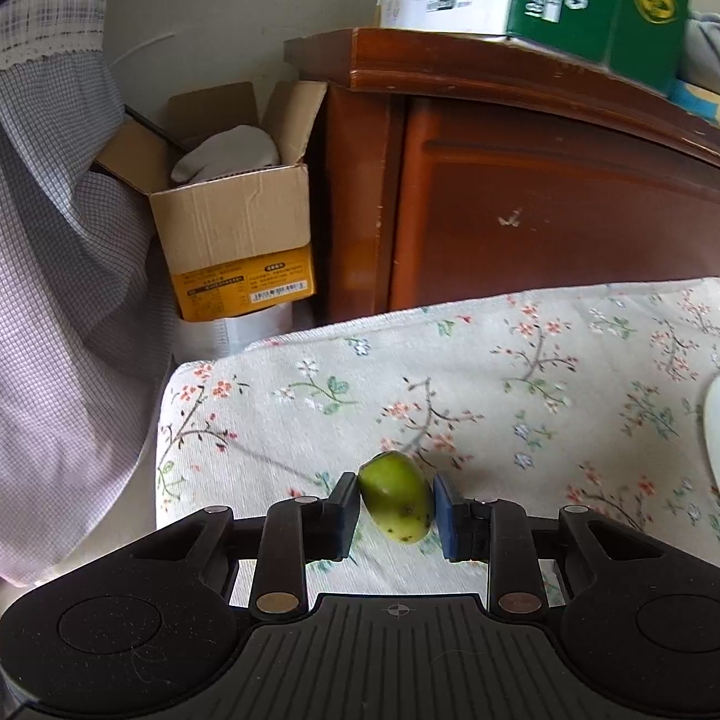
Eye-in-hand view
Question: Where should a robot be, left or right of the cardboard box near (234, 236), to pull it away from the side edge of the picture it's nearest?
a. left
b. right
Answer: b

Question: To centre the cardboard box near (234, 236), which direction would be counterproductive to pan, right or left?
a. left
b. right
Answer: b

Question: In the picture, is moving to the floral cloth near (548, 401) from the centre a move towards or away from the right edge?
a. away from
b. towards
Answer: b

